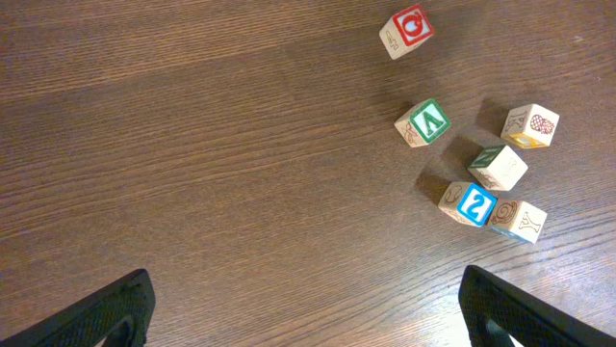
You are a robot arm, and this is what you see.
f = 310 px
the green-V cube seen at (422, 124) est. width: 40 mm.
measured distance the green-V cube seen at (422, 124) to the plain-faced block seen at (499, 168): 83 mm.
